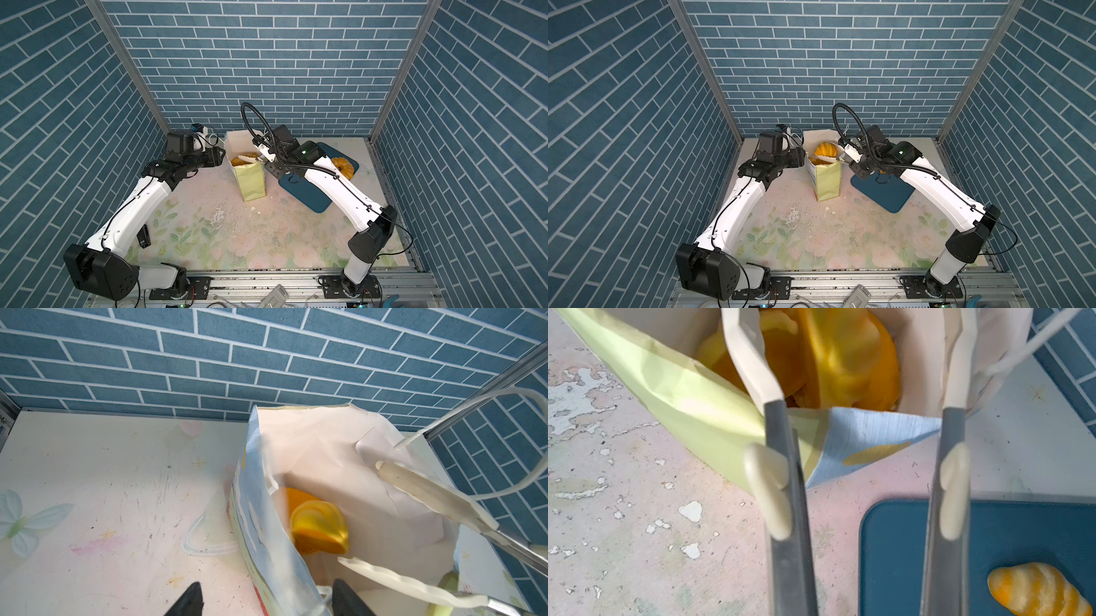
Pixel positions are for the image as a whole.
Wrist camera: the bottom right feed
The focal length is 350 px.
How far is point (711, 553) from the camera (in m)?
0.340
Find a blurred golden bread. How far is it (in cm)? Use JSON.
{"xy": [838, 340], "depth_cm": 23.4}
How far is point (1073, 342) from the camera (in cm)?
45.0
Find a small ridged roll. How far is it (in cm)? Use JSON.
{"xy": [1038, 594], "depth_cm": 38.0}
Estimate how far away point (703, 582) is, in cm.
33.3
